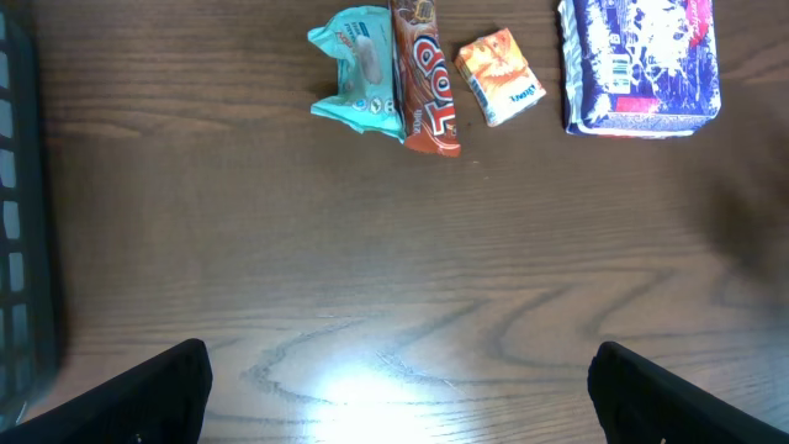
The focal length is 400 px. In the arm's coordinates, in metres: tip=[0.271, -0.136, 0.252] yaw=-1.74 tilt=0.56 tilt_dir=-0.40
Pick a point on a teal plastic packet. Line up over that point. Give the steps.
Teal plastic packet: pixel (354, 38)
Spot straight below the gripper: (353, 286)
Error right in the picture ~ -0.005 m
Error up in the picture ~ 0.203 m
Picture right, in the arm's axes = (cos(yaw), sin(yaw)) = (cos(-1.74), sin(-1.74)) = (-0.168, -0.986)
Picture up, in the arm's axes = (-sin(yaw), cos(yaw)) = (0.986, -0.168)
Move = error right * picture right + error up * picture up = -0.005 * (-0.168, -0.986) + 0.203 * (0.986, -0.168) = (0.201, -0.029) m
Goal = tip + move = (0.271, -0.136) + (0.201, -0.029) = (0.472, -0.165) m
Distance to move = sqrt(0.201**2 + (-0.029)**2) = 0.203 m
Already lined up (within 0.02 m)? 0.203 >= 0.02, so no
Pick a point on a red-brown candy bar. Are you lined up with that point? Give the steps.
Red-brown candy bar: pixel (423, 82)
Spot straight below the gripper: (353, 286)
Error right in the picture ~ 0.054 m
Error up in the picture ~ 0.173 m
Picture right, in the arm's axes = (cos(yaw), sin(yaw)) = (cos(-1.74), sin(-1.74)) = (-0.168, -0.986)
Picture up, in the arm's axes = (-sin(yaw), cos(yaw)) = (0.986, -0.168)
Move = error right * picture right + error up * picture up = 0.054 * (-0.168, -0.986) + 0.173 * (0.986, -0.168) = (0.162, -0.082) m
Goal = tip + move = (0.271, -0.136) + (0.162, -0.082) = (0.433, -0.218) m
Distance to move = sqrt(0.162**2 + (-0.082)**2) = 0.182 m
Lined up (within 0.02 m)? 0.182 >= 0.02, so no
